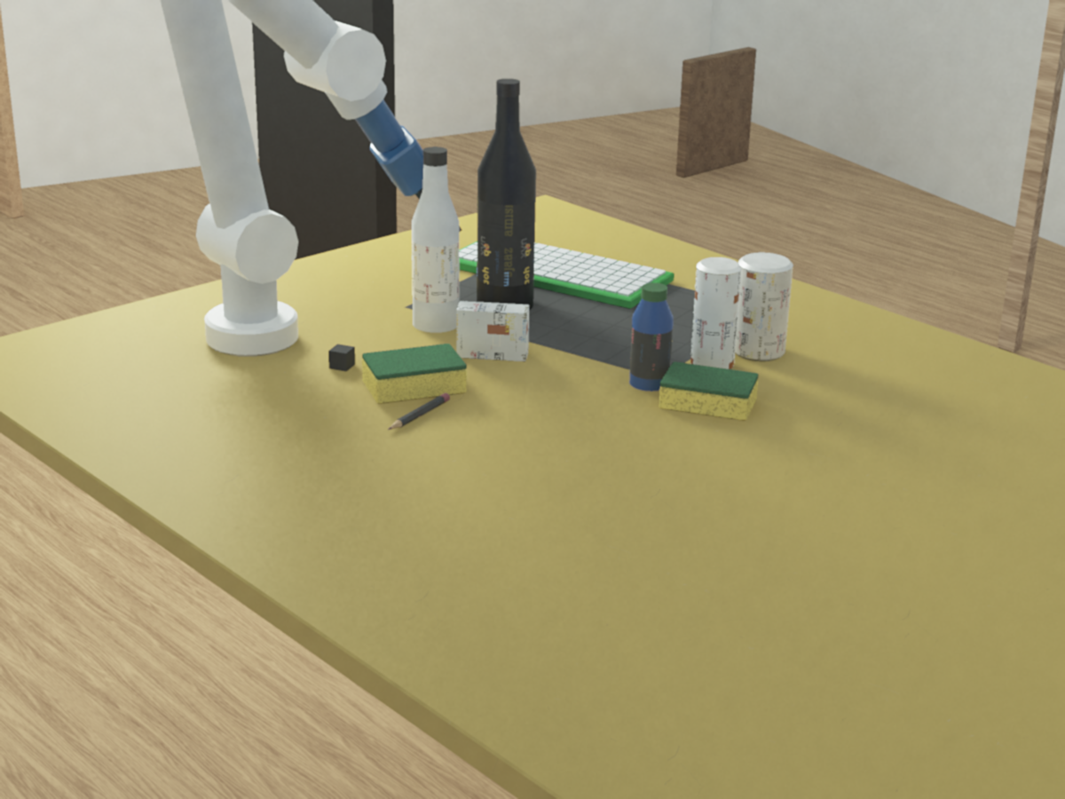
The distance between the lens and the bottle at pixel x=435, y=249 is 7 feet.
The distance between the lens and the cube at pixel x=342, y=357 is 6 feet.
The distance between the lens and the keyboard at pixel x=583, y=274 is 7 feet.
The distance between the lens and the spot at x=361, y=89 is 7 feet.
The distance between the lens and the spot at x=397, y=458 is 6 feet.
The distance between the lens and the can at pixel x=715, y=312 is 6 feet.
